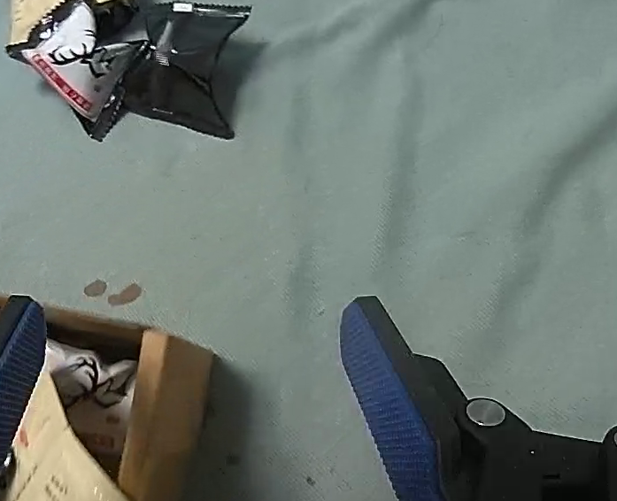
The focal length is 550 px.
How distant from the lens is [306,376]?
0.22 metres

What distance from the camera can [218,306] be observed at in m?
0.23

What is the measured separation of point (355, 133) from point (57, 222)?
14.5 cm

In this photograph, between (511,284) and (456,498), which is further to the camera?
(511,284)

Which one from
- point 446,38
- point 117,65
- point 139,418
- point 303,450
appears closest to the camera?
point 139,418

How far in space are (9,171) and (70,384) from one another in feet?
0.40

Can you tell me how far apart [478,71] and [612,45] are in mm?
91

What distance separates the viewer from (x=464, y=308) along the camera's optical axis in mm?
222

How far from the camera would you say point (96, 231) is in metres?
0.23

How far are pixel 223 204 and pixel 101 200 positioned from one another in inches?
2.29

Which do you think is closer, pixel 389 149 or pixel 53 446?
pixel 53 446

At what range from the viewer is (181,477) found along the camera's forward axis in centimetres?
18.6

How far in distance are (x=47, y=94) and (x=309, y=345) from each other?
0.613 ft

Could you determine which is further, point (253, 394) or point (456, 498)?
point (253, 394)

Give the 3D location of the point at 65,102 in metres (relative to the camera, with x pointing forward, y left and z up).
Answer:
(0.255, 0.125, 0.076)

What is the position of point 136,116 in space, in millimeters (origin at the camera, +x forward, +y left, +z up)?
(252, 83, 65)

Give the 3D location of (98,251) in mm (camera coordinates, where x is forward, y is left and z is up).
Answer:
(232, 93, -2)

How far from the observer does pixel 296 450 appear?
20.7cm

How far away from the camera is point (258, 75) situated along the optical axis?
0.26 metres

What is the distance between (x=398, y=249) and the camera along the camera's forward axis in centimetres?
23.0

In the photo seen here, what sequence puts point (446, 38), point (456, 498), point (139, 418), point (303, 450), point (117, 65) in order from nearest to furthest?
point (456, 498), point (139, 418), point (303, 450), point (117, 65), point (446, 38)

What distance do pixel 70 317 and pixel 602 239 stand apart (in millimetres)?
223

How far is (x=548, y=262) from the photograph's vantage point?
22.6 cm
